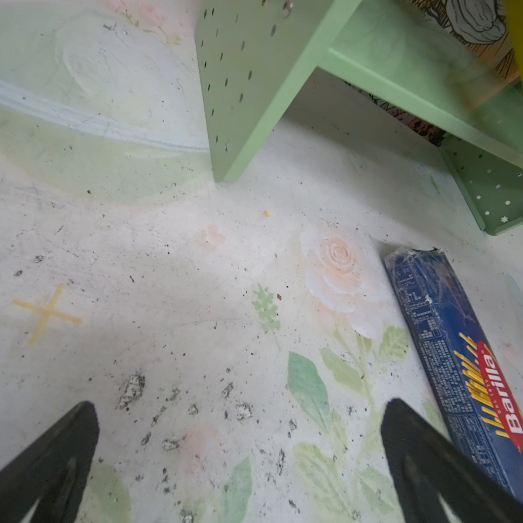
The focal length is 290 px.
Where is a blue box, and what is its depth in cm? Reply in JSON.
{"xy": [463, 371], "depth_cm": 25.5}
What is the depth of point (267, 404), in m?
0.194
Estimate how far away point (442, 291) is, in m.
0.280
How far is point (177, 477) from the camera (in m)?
0.155
